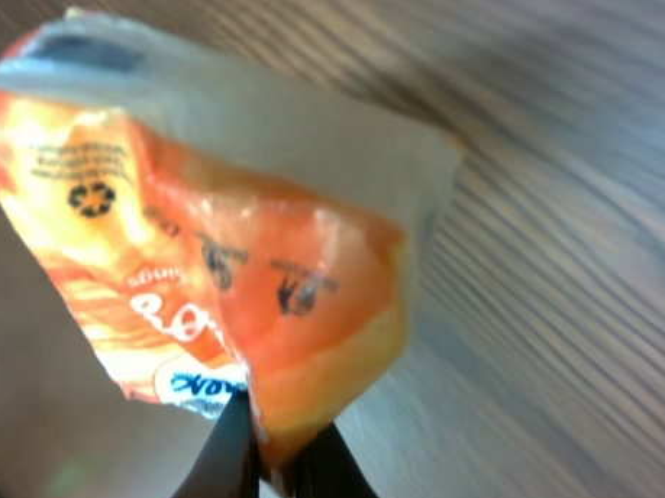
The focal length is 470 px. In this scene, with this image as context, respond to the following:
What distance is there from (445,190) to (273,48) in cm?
8.6

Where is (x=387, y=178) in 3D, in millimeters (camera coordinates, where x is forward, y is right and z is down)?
(172, 19, -25)

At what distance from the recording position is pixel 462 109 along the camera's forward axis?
16.4 centimetres

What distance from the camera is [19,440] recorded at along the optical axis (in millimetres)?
282

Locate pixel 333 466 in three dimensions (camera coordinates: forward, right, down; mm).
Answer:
(66, 0, 31)

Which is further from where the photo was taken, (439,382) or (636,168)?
(439,382)

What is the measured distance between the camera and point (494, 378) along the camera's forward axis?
0.177m

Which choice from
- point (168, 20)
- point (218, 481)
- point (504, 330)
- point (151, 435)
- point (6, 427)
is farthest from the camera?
point (6, 427)

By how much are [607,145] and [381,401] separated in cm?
12.2

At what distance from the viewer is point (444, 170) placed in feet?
0.557

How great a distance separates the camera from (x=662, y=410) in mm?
162

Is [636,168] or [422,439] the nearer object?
[636,168]

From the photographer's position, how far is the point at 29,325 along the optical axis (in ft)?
0.849

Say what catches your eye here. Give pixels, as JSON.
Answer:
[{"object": "orange packet", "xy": [222, 262]}]

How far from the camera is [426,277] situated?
0.587 feet

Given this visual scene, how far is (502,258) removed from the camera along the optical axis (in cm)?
16.9

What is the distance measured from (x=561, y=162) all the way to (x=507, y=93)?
2.8 centimetres
